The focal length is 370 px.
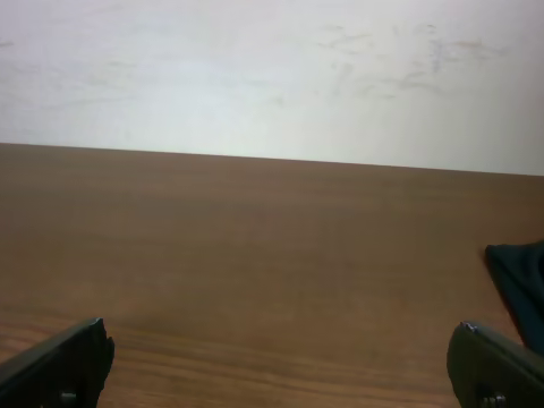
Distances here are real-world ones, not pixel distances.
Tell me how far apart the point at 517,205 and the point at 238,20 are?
475 millimetres

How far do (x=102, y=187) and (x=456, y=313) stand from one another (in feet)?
1.581

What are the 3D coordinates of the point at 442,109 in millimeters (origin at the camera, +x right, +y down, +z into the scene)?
(262, -146, 557)

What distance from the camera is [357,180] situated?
0.563 m

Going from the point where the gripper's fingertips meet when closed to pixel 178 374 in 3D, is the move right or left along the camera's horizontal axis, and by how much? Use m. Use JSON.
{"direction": "left", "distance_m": 0.072}

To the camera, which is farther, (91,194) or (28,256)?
(91,194)

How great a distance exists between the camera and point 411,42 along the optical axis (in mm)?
519

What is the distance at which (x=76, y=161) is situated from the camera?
2.044ft

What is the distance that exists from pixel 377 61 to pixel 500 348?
533 millimetres

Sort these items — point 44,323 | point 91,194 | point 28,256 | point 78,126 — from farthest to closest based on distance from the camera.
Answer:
1. point 78,126
2. point 91,194
3. point 28,256
4. point 44,323

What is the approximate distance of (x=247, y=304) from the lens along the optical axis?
1.115ft

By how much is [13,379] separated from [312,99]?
22.06 inches

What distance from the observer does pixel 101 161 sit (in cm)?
62.3

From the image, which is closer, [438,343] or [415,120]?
[438,343]

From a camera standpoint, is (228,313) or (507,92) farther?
(507,92)

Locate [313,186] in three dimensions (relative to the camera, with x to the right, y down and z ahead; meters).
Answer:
(0.062, -0.026, 0.547)

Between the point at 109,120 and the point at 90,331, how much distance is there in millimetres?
627

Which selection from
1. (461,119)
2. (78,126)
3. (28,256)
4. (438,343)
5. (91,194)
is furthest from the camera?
(78,126)

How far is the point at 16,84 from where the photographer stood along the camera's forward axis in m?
0.630

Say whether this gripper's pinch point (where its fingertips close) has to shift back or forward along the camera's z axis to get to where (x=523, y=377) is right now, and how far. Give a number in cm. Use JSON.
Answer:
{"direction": "back", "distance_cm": 2.8}

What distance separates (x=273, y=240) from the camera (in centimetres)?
42.8

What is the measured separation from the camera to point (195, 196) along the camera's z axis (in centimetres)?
51.8

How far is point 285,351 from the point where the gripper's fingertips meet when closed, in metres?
0.217

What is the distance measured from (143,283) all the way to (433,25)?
0.502 m

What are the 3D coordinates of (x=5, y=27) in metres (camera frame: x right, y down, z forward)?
(-0.424, -0.280, 0.585)

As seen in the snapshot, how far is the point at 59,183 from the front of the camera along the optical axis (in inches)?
21.86

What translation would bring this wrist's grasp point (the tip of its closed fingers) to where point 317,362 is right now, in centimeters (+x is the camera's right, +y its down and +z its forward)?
(3.4, 8.9, 19.2)
